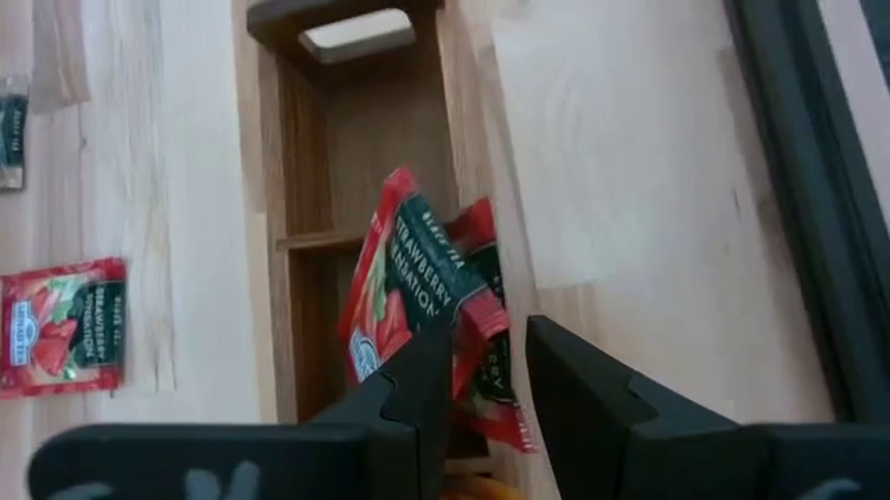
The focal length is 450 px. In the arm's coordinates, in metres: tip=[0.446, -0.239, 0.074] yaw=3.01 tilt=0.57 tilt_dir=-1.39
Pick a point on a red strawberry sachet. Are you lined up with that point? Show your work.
Red strawberry sachet: at (63, 303)
Going straight down, the gripper lands at: (491, 329)
Error right in the image ≈ -0.227 m
Error up in the image ≈ 0.014 m
Image right, in the arm's axes = (cos(yaw), sin(yaw)) = (cos(3.01), sin(3.01)) = (-0.991, 0.131)
Image up, in the arm's axes = (-sin(yaw), cos(yaw)) = (-0.131, -0.991)
Move = error right · image right + error up · image up = -0.227 · (-0.991, 0.131) + 0.014 · (-0.131, -0.991) = (0.223, -0.044) m
Target = tip + move = (0.446, -0.239) + (0.223, -0.044) = (0.669, -0.283) m
Distance to move = √(0.223² + (-0.044)²) = 0.227 m
Lined up (within 0.02 m)? 0.227 ≥ 0.02, so no
